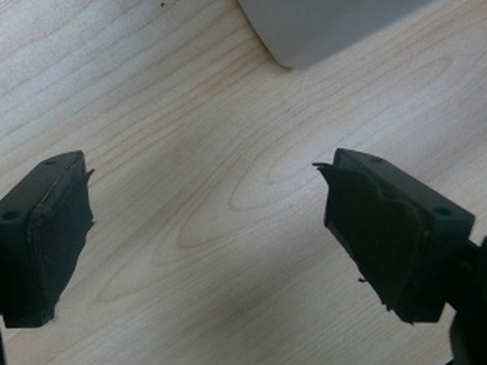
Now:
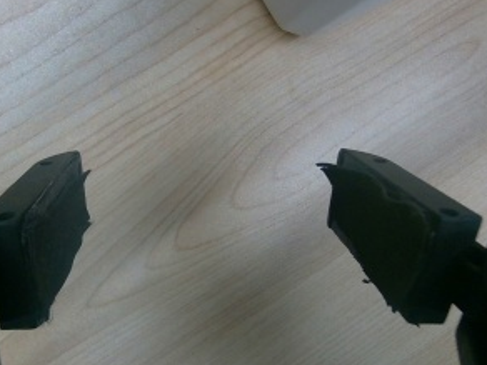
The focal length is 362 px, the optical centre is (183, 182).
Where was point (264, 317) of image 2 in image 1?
[260, 311]
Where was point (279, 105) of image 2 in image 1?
[271, 116]
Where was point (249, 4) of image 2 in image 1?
[243, 27]
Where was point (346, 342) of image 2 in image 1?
[337, 335]
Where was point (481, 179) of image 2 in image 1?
[458, 182]
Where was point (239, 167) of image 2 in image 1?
[236, 172]
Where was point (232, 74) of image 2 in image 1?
[229, 88]
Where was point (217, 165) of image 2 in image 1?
[216, 171]
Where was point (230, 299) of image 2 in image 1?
[229, 294]
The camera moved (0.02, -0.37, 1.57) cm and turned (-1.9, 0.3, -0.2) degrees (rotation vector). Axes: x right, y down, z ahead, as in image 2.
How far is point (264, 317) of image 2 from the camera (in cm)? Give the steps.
Same point in image 1: (260, 311)
Lens distortion: small
Corrected for the turn = (260, 311) rotated by (1.9, -0.3, 0.2) degrees = (257, 298)
Parallax in y = 298 - 317 = -19 px
Pixels from centre = 298 - 182 = 116 px
Depth = (focal length * move down - pixels from centre * move ahead) / parallax = (362 * (-0.37) - 116 * 1.57) / (-19) = (-133.94 - 182.12) / (-19) = -316.06 / (-19) = 16.6 cm
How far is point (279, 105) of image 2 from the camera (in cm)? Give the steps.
Same point in image 1: (271, 116)
Lens distortion: small
Corrected for the turn = (271, 116) rotated by (1.9, -0.3, 0.2) degrees = (270, 104)
Parallax in x = 270 - 279 = -9 px, too small to triangulate
Depth by eye ≈ 15.4 cm
